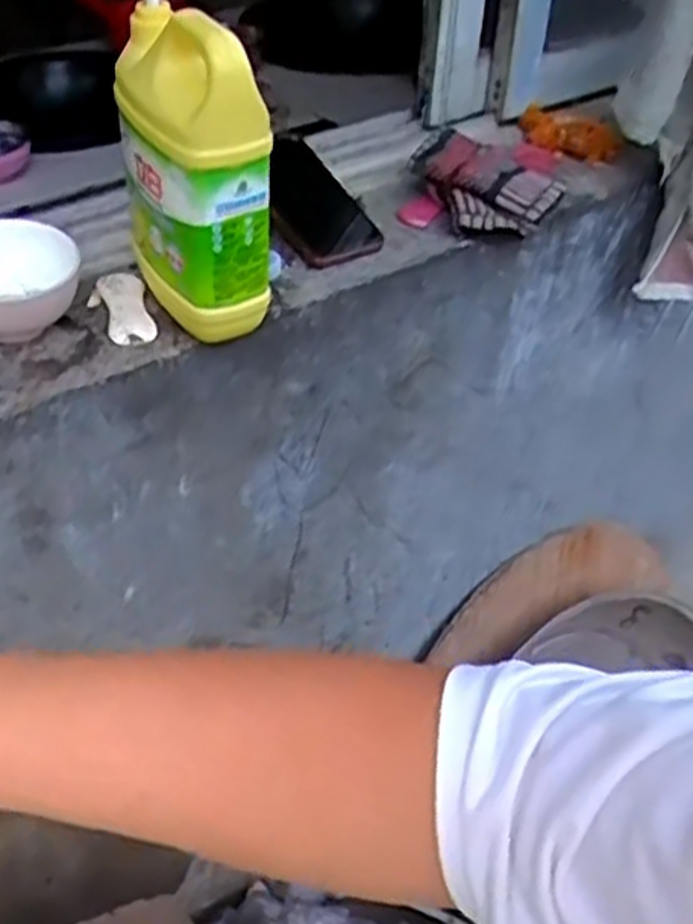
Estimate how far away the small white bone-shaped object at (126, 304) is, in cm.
75.2
